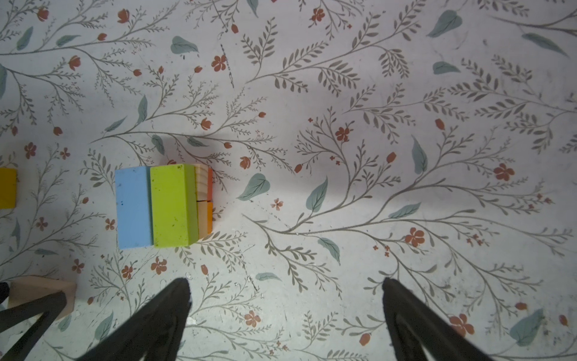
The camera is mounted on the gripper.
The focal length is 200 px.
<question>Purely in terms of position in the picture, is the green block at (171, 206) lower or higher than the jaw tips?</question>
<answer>In the picture, the green block at (171, 206) appears higher than the jaw tips.</answer>
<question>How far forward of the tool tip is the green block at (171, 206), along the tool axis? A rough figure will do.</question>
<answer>Around 3 inches to go.</answer>
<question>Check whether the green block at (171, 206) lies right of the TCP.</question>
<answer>no</answer>
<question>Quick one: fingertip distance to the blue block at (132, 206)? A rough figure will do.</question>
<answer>Distance is 6 inches.</answer>
